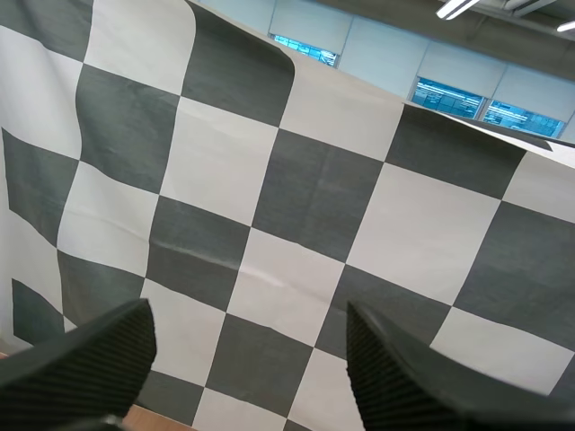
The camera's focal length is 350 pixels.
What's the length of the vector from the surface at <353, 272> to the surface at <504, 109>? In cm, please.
421.7
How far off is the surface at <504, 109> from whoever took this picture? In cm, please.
381.7
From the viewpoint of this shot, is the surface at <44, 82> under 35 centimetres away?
No
